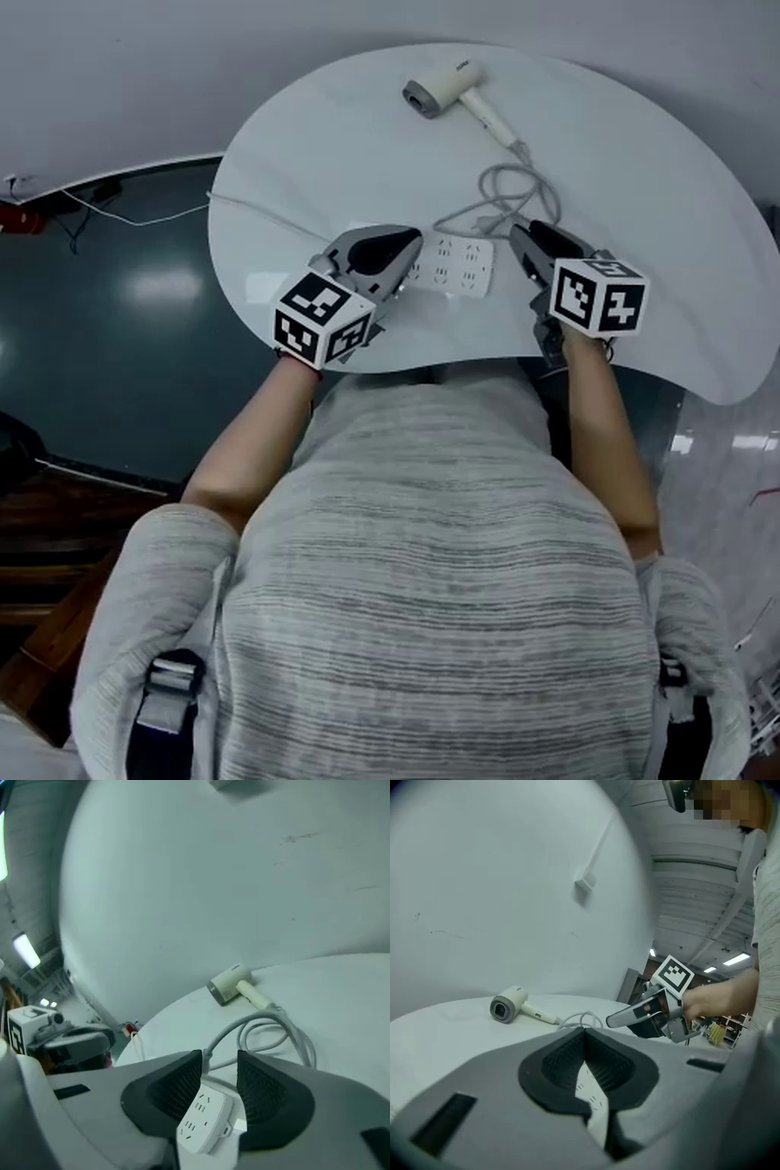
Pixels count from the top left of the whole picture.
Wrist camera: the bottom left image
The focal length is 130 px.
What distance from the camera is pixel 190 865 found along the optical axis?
0.33 metres

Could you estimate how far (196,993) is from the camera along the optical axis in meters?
0.51

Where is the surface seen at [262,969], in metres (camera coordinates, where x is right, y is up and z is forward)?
(0.216, 0.020, 0.387)

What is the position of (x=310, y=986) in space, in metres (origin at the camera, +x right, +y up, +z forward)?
(0.248, -0.023, 0.218)

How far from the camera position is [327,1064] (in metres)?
0.10

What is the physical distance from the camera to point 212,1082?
0.602 ft

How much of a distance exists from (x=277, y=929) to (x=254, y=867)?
0.18 meters

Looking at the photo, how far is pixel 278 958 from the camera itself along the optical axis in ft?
1.15

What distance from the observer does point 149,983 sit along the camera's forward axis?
829 millimetres

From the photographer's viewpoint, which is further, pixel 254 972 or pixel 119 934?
pixel 119 934

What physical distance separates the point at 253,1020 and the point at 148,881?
1.867ft

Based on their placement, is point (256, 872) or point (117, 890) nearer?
point (256, 872)

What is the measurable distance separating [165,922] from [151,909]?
0.273ft

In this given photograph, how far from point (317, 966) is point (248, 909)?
0.789 ft

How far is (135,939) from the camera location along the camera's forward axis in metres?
0.67

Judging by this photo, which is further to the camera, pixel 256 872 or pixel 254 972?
pixel 254 972

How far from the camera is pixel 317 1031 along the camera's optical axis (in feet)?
0.47
